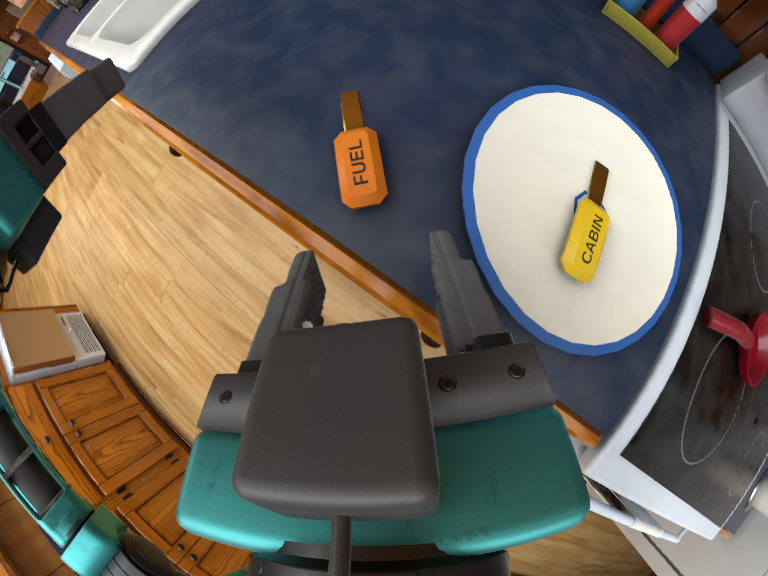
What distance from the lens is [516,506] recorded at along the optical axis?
0.133 ft

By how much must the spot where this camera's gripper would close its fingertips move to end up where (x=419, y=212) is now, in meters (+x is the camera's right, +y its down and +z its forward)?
(0.033, -0.046, 0.070)

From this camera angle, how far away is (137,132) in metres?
1.256

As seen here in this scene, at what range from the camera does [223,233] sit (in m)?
1.197

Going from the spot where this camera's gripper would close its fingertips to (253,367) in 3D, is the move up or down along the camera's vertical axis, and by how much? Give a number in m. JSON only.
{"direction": "down", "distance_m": 0.041}

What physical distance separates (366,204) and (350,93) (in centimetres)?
11.6

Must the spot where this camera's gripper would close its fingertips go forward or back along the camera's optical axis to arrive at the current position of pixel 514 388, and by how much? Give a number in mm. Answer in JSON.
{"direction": "back", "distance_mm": 96}

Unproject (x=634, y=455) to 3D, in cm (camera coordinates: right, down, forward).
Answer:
(28.1, 18.8, 20.5)

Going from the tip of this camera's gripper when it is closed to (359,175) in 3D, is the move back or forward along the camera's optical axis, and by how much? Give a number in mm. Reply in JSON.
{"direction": "forward", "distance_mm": 56}

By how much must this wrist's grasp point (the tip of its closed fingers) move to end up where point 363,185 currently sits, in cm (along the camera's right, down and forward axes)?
(-1.0, -6.4, 5.5)

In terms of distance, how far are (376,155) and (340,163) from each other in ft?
0.096

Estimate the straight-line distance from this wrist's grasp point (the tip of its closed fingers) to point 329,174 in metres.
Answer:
0.119

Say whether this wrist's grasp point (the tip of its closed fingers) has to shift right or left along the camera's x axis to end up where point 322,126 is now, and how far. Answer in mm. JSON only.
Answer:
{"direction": "left", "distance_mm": 50}

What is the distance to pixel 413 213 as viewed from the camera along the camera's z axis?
0.749ft

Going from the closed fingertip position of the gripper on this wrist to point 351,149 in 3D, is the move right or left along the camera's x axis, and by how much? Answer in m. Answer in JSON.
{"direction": "left", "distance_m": 0.021}

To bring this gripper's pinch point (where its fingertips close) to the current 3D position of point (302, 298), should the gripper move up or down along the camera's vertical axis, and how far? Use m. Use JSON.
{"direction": "down", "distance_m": 0.018}

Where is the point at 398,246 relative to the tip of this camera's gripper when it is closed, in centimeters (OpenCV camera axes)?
(1.6, -1.9, 7.2)

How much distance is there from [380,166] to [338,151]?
0.037m

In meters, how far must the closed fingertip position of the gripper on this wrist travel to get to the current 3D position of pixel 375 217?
0.085

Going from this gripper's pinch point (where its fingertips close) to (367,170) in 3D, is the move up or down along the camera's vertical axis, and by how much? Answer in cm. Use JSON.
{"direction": "up", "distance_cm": 7.6}
